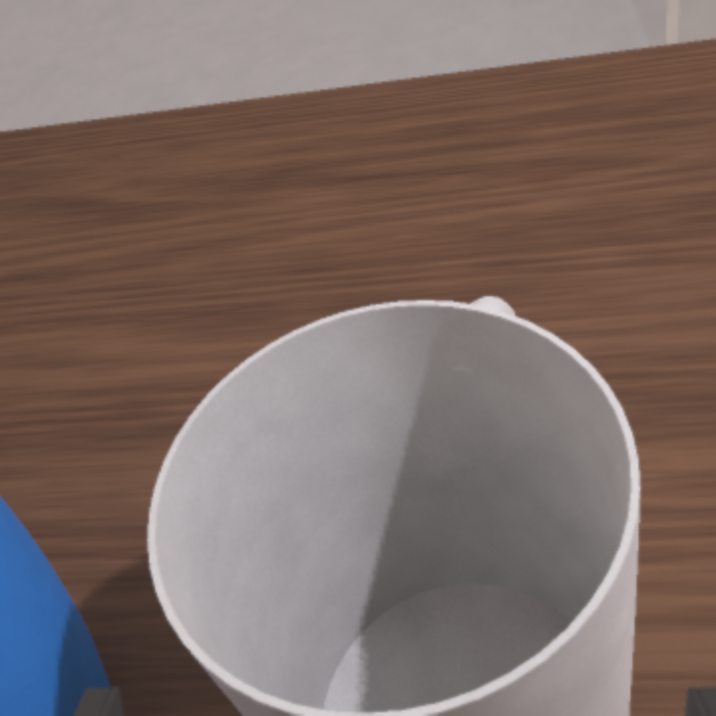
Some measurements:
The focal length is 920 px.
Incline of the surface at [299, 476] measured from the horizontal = 89°
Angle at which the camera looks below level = 46°
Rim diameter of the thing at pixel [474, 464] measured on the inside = 0.088 m
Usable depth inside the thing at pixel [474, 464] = 0.119 m
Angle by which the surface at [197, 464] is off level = 90°
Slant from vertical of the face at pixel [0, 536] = 1°
